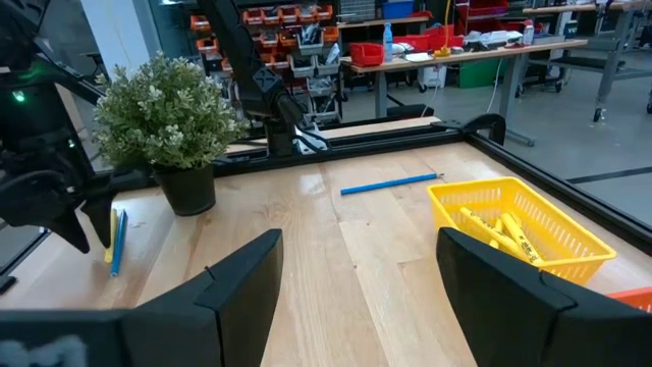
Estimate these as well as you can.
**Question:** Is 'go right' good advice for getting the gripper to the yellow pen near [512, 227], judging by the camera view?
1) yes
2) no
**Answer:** 1)

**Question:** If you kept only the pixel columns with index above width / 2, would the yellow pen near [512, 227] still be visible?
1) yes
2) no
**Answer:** 1)

